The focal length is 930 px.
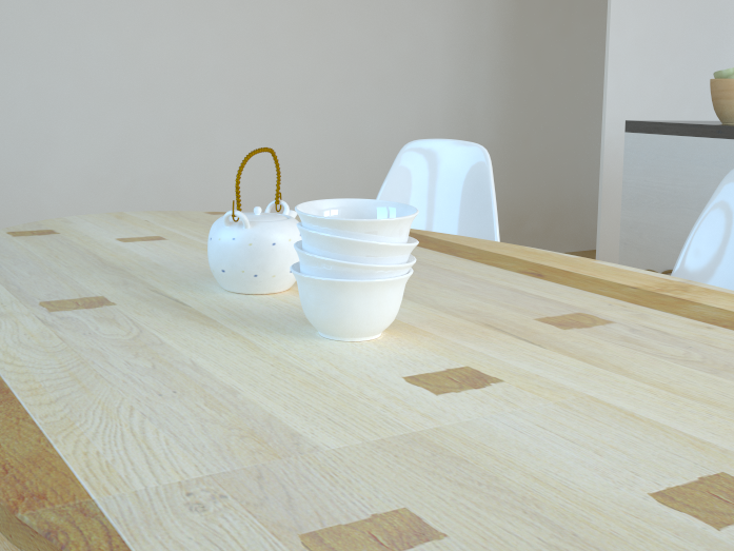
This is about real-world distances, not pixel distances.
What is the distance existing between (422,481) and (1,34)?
390 cm

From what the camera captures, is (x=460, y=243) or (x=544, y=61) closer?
(x=460, y=243)

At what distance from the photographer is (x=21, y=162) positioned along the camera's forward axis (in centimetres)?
421

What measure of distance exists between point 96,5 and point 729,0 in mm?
3118

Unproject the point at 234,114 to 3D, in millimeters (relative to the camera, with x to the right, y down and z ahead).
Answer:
(-682, -825, 4724)

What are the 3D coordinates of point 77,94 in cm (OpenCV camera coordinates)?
(-135, -84, 428)

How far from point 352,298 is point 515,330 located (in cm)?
24

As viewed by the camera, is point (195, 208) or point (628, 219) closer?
point (628, 219)

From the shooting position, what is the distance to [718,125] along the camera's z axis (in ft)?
9.16

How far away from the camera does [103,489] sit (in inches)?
28.1

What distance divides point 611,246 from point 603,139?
1.67 feet

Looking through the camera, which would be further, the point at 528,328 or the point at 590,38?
the point at 590,38

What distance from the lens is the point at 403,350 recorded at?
110cm

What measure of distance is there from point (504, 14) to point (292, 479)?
17.0 feet

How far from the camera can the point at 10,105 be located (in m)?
4.13

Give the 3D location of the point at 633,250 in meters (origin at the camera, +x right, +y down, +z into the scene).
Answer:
(0.89, -0.09, 3.12)

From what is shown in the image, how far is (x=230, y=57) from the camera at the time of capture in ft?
15.3

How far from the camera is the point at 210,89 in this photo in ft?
15.2

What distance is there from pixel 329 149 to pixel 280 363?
410 centimetres

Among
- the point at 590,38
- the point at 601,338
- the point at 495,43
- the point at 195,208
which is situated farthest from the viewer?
the point at 590,38

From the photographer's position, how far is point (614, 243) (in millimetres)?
4432

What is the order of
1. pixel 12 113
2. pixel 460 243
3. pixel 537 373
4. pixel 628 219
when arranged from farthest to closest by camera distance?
pixel 12 113
pixel 628 219
pixel 460 243
pixel 537 373

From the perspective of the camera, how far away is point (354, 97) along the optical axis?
16.7ft
